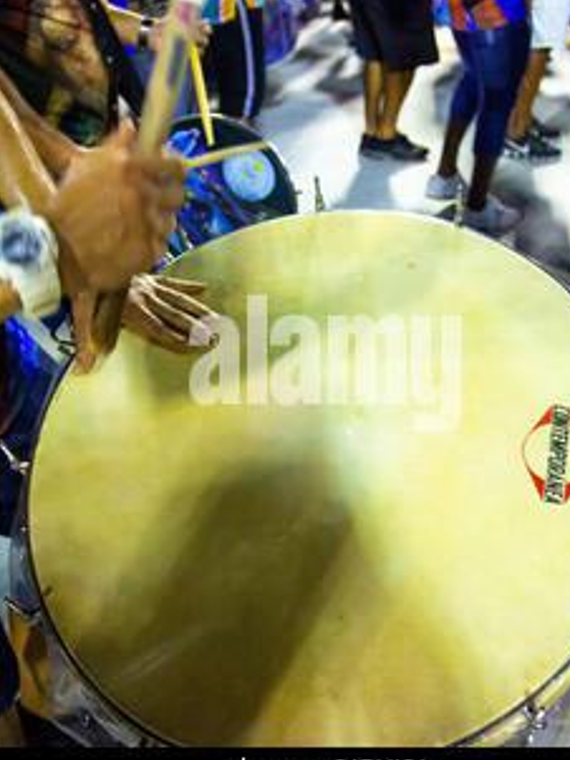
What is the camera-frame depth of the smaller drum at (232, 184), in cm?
181.3
